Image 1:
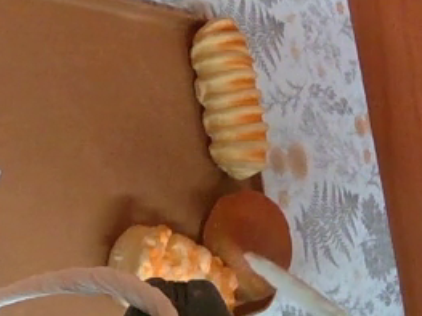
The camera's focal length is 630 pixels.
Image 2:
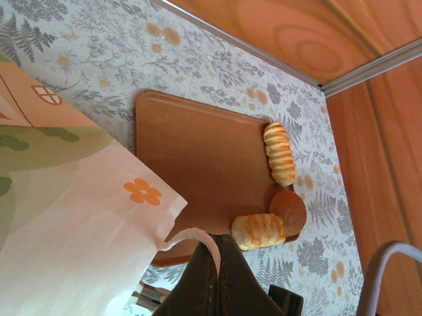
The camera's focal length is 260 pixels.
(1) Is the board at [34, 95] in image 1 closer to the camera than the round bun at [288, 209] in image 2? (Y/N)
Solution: Y
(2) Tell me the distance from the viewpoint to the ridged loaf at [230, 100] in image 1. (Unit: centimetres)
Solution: 55.0
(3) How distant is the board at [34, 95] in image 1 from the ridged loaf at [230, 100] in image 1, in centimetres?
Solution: 18.8
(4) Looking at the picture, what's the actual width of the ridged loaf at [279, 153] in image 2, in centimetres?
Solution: 5.5
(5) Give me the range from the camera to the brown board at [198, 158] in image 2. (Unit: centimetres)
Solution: 45.3
